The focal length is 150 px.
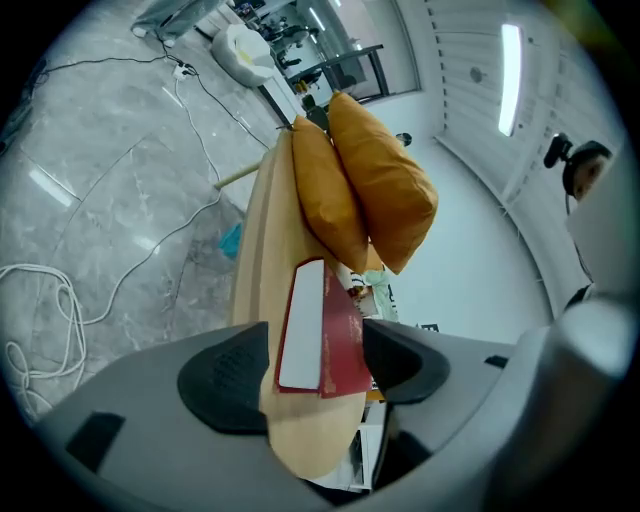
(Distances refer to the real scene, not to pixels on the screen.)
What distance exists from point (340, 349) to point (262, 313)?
102 millimetres

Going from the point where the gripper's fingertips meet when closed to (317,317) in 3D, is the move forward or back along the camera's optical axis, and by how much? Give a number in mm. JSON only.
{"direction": "forward", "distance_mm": 42}

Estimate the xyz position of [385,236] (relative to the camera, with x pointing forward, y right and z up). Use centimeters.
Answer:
(28.6, 13.5, 3.1)

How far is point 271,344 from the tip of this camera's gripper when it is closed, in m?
0.07

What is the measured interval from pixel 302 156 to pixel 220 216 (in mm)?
521

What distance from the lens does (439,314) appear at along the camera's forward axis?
4.402 ft

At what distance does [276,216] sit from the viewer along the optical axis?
22.7 cm

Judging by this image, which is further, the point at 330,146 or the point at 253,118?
the point at 253,118

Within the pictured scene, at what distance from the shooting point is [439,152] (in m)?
2.11

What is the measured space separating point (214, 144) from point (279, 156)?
0.75m

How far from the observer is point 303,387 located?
11.8 centimetres

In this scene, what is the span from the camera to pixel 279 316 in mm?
160

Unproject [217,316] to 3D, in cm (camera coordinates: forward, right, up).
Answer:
(49.2, -38.2, -24.8)

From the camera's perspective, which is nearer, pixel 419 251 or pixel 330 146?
pixel 330 146

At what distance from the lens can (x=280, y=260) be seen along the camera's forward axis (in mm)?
200

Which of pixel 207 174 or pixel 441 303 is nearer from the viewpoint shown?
pixel 207 174

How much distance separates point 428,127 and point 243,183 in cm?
345.5

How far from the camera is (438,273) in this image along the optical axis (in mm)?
1520

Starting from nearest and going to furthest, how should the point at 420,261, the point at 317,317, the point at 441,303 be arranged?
the point at 317,317 → the point at 441,303 → the point at 420,261

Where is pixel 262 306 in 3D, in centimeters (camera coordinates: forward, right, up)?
(14.6, -5.7, -5.7)

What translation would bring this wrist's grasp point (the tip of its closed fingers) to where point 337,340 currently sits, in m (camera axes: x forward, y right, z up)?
(0.053, 0.016, -0.052)

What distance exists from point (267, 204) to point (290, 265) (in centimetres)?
10.1

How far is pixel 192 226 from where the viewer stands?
0.50 meters

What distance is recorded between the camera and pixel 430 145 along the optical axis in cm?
225.3

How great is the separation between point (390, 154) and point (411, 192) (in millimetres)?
82

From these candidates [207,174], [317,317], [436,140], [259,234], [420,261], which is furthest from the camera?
[436,140]

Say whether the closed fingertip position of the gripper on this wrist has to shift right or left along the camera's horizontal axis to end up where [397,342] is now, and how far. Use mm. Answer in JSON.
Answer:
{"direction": "right", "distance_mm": 27}
